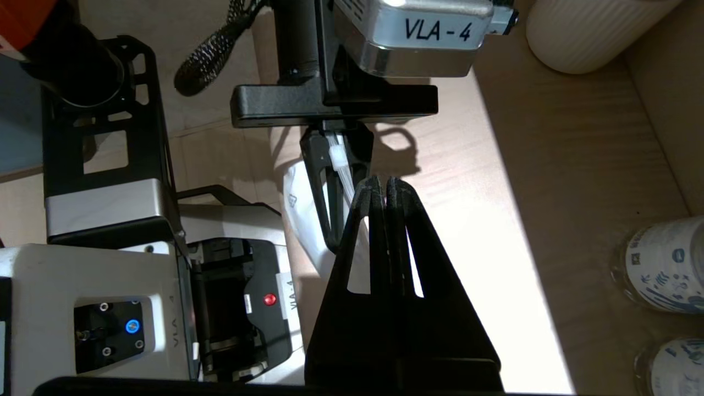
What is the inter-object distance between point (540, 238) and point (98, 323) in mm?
517

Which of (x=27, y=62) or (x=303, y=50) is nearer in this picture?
(x=303, y=50)

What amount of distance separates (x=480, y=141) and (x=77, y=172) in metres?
0.511

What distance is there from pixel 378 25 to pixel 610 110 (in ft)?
1.100

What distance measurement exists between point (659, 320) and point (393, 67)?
326 millimetres

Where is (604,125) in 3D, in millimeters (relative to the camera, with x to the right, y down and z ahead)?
(238, -68, 336)

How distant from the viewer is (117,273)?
0.334m

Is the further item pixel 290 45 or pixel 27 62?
pixel 27 62

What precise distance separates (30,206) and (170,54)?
72.3 cm

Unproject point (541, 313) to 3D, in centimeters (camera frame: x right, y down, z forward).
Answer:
(15.2, 9.5, 28.7)

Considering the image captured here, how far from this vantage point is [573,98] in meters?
0.343

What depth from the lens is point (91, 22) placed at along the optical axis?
4.589 ft

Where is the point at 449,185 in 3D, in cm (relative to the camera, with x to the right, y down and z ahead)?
(8.6, -1.1, 32.0)

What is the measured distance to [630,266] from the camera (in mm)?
279

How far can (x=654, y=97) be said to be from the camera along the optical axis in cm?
32.8

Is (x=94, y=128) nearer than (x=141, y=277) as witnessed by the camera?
No

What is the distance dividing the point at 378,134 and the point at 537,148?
14.8 centimetres

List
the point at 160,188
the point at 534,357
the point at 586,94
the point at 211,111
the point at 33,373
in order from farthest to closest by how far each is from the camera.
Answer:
the point at 211,111, the point at 160,188, the point at 586,94, the point at 534,357, the point at 33,373

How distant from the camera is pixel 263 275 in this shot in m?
0.853

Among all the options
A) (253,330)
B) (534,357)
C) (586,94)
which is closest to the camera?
(534,357)

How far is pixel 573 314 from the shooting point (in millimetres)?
287

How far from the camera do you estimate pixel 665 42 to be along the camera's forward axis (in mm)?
309

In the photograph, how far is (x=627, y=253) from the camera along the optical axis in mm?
284
